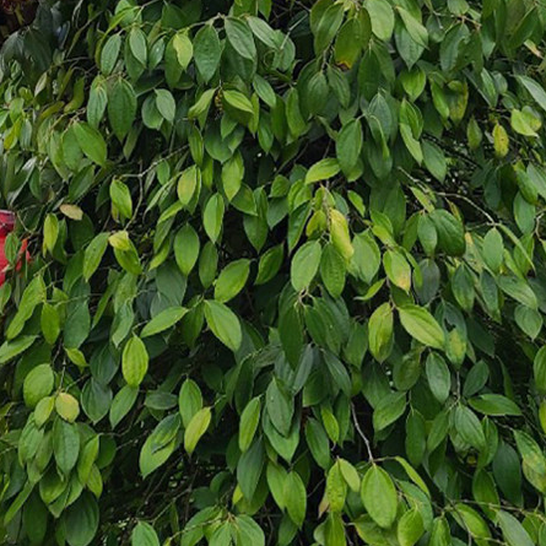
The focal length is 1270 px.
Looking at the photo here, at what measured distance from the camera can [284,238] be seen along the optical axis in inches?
79.9

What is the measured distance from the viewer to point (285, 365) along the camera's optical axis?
1844mm

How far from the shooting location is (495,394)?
1.96m

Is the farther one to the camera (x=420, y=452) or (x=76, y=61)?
(x=76, y=61)

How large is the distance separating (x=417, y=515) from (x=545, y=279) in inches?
19.1

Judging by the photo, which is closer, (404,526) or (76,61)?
(404,526)

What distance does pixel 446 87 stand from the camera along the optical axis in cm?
202

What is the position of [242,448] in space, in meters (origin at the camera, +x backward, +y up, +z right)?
(-1.83, -0.25, -0.04)

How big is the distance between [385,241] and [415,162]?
213mm

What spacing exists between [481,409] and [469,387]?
0.04m

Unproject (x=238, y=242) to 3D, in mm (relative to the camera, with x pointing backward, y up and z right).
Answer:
(-2070, 50, -56)

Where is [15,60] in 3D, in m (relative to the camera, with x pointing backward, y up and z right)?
(-2.43, 0.41, -0.50)

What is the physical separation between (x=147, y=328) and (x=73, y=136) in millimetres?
346

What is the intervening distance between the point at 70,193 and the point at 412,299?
0.59 metres

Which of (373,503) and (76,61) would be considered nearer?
(373,503)

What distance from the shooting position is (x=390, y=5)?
1904 mm

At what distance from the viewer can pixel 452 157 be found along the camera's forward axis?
2.16 meters

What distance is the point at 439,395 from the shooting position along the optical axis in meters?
1.83

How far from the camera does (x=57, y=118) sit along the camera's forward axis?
2.18 metres

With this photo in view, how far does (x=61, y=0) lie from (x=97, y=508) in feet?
3.02

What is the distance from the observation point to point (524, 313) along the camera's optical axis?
1928 mm
